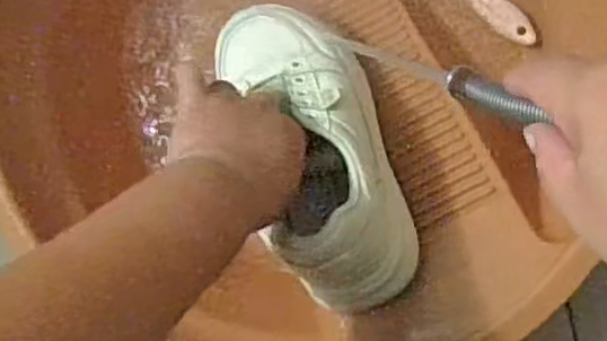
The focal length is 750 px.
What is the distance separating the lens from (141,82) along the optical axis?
674mm

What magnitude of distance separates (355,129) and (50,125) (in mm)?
250

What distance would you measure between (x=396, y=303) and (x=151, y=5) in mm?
332

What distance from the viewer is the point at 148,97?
0.679 meters

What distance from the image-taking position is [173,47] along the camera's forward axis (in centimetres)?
67.7

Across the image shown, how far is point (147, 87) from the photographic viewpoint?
0.678m

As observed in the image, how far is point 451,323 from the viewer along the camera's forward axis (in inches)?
20.35

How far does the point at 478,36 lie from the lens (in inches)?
24.31

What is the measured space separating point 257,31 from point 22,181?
20.2 cm

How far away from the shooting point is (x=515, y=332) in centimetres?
50.4

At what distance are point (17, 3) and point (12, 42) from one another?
0.095 feet

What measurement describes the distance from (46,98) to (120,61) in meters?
0.071

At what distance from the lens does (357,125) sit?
20.16 inches

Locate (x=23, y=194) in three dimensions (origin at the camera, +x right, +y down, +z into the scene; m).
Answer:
(-0.199, 0.016, 0.593)

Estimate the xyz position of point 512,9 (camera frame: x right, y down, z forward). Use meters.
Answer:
(0.177, -0.136, 0.603)

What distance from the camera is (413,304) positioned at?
1.734 ft

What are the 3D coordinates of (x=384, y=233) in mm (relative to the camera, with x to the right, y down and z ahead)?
(54, 41, 492)
